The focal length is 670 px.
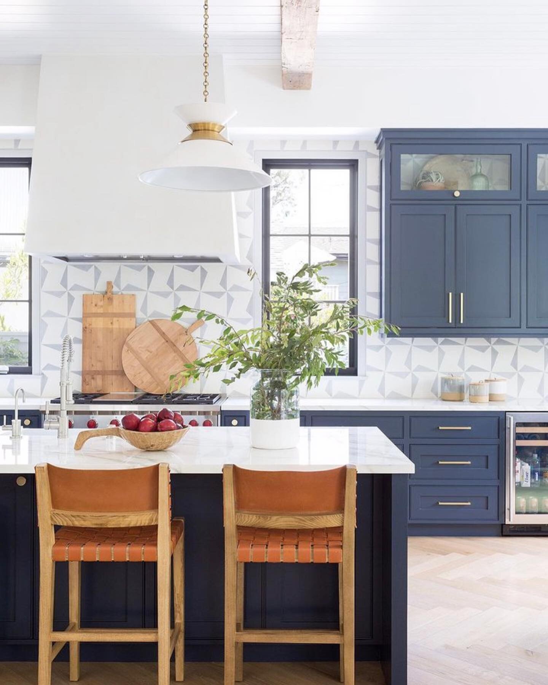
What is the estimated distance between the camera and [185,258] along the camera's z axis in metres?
4.58

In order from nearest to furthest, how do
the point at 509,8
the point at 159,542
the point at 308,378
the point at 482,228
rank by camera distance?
the point at 159,542
the point at 308,378
the point at 509,8
the point at 482,228

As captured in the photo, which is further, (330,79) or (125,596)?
(330,79)

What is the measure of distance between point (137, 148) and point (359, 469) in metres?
2.77

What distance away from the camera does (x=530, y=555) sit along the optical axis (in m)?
4.10

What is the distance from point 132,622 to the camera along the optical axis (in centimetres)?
269

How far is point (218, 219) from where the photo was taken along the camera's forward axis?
4230mm

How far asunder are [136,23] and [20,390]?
2.25 meters

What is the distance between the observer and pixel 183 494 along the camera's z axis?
2699 mm

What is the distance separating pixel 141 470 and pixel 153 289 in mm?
2896

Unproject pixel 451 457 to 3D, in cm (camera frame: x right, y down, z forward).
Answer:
(117, 76, 445)

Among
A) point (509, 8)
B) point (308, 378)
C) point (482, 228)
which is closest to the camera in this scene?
point (308, 378)

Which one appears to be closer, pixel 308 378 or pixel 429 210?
pixel 308 378

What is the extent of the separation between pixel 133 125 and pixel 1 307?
1773mm

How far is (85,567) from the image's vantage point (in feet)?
8.80

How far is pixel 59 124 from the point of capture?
429 centimetres

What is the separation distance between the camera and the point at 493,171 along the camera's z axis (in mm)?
4621

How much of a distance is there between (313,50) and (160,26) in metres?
0.91

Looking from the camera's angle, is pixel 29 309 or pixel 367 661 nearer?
pixel 367 661

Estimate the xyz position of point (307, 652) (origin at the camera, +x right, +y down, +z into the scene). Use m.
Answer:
(0.14, 1.27, 2.76)

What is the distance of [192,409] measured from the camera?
429cm

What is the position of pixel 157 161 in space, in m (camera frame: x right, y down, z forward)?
(-0.74, -1.16, 4.29)

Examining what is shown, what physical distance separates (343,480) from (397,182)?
2913 millimetres
